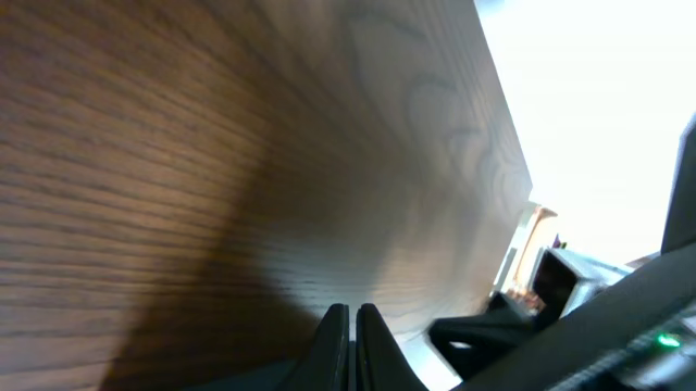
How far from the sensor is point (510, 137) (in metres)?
0.566

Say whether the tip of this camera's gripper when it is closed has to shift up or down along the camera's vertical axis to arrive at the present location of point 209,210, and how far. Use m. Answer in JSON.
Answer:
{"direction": "up", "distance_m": 0.027}

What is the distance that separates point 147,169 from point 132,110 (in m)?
0.023

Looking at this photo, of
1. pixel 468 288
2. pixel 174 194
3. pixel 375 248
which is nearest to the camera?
pixel 174 194

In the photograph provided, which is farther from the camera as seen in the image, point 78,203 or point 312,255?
point 312,255

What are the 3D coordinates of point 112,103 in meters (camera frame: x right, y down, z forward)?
(-0.079, -0.031, 0.116)

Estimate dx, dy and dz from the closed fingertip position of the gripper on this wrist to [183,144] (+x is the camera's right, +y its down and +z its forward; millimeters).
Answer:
(-66, -54, 45)

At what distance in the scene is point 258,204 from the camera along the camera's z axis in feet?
0.599

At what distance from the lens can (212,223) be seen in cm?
16.4

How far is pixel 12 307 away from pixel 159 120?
7.7 cm

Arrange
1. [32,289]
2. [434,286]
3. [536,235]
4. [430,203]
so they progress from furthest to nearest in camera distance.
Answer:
[536,235]
[434,286]
[430,203]
[32,289]

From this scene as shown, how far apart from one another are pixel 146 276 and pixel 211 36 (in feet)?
0.330

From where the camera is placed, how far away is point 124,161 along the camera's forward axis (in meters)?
0.125

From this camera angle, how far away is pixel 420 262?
417mm

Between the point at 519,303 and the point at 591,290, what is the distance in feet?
0.217

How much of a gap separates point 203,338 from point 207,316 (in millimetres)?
13

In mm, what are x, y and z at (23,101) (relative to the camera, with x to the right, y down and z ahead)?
(-92, -27, 99)

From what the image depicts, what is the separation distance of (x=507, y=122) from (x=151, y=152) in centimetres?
50.1

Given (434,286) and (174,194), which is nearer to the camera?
(174,194)

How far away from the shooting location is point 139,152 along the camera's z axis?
128 mm

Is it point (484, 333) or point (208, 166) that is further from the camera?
point (484, 333)

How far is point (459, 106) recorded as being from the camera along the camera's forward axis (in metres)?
0.353

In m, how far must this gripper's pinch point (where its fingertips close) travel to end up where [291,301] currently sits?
0.150

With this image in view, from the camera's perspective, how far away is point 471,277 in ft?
2.271

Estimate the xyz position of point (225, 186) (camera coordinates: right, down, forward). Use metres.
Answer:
(-0.058, -0.004, 0.163)

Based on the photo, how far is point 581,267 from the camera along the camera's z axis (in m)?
0.243

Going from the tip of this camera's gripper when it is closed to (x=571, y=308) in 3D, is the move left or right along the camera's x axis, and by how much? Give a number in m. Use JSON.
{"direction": "right", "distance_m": 0.152}
